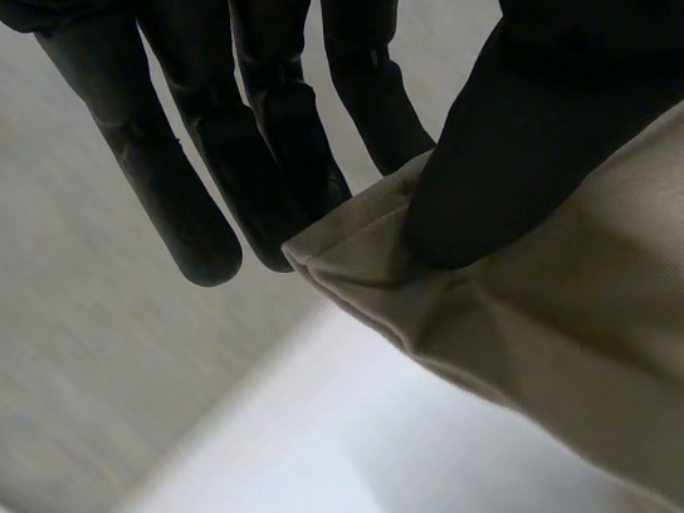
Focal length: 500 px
Q: How long would a straight line from the point at (67, 223) to the point at (167, 410) be? In cm, please. Leave out the unit.
A: 25.7
Q: Report the depth value at the point at (49, 234). In cm, please. Leave out the unit.
A: 55.2
Q: Give me the depth of the point at (67, 223). In cm, please. Leave out the unit.
A: 55.6
Q: What's the camera depth reading for the point at (341, 455)? In cm, please. Leave out the unit.
A: 42.4
Q: How far away does the point at (330, 394) sit from the point where this was shot? In cm, please. Leave out the unit.
A: 49.7
